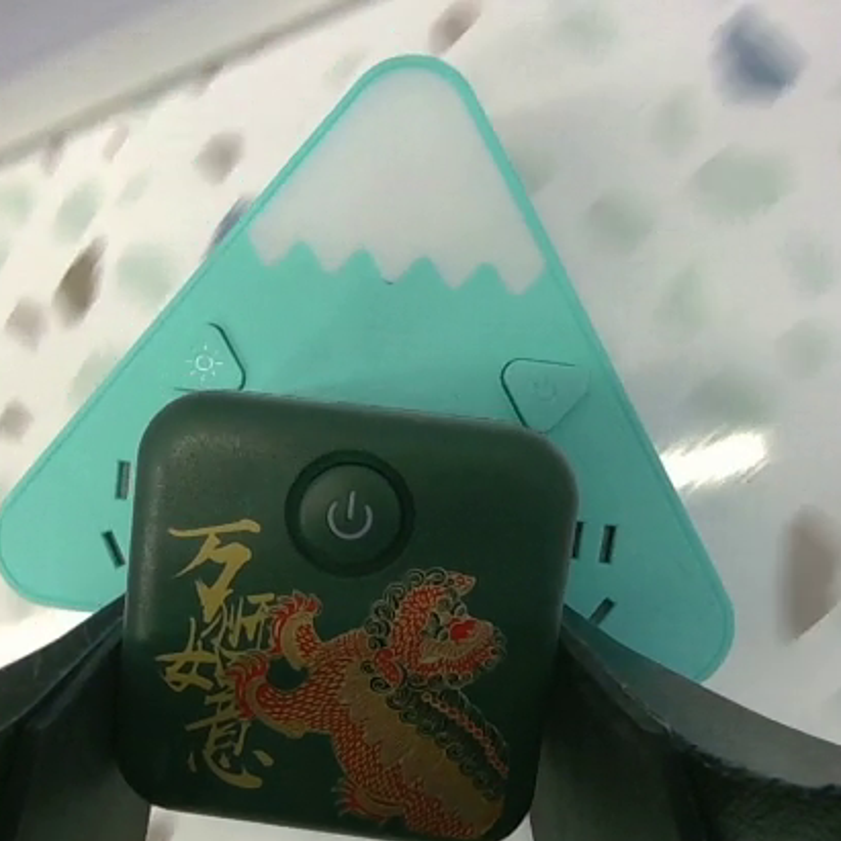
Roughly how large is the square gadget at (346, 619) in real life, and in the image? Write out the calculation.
Actual size ≈ 5.5 cm
Edges: (127, 593), (555, 645)
Apparent size = √((555 − 127)² + (645 − 593)²) = 431 px
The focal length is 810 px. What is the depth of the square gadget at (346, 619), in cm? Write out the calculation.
Depth = focal length × actual size / apparent size = 810 × 5.5 / 431 = 10.3 cm
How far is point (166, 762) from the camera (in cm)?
10.3
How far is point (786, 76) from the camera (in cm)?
17.9
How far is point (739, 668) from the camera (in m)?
0.181
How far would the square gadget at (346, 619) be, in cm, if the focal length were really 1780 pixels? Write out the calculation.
Depth = focal length × actual size / apparent size = 1780 × 5.5 / 431 = 22.7 cm
